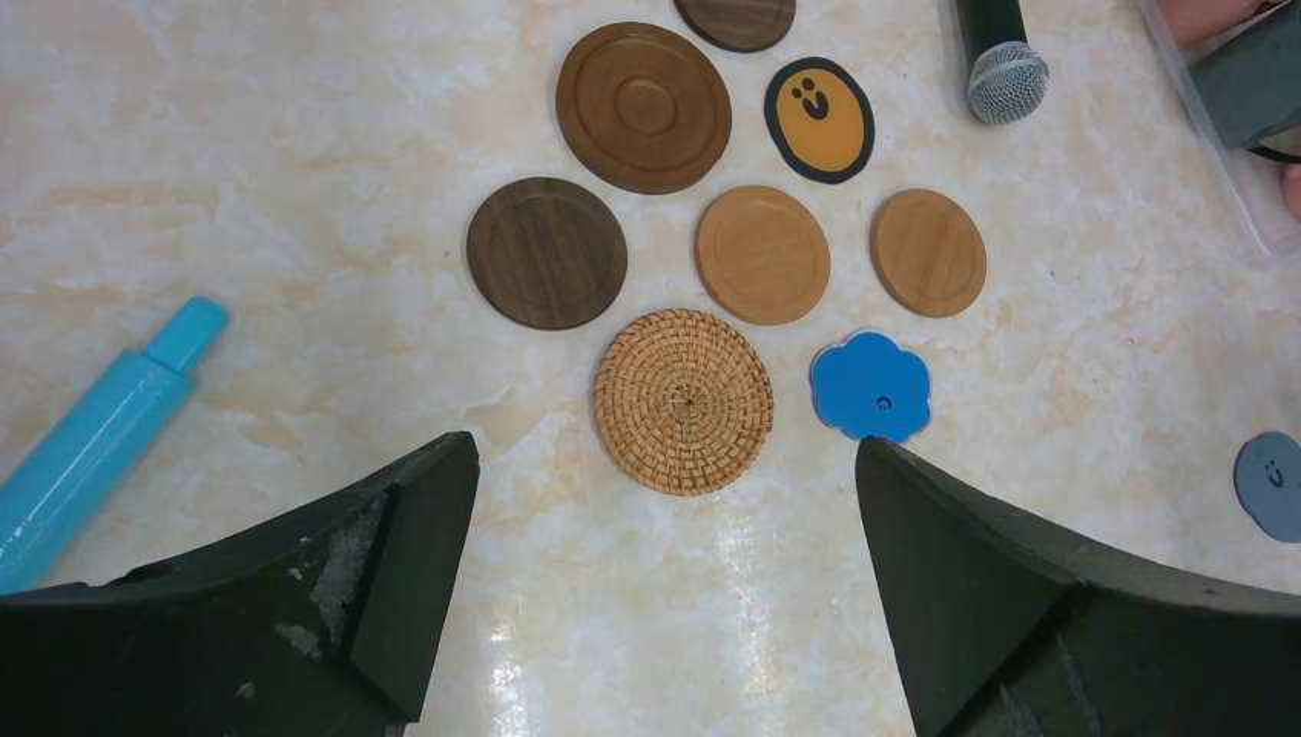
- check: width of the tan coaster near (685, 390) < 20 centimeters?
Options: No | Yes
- Yes
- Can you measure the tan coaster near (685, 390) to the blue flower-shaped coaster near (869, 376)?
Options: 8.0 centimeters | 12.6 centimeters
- 12.6 centimeters
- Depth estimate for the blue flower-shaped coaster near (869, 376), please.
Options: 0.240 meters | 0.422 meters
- 0.422 meters
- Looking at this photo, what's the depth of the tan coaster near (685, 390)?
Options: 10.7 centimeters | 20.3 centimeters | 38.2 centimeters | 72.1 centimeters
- 38.2 centimeters
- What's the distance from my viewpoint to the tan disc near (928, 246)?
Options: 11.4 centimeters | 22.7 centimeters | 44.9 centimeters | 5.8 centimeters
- 44.9 centimeters
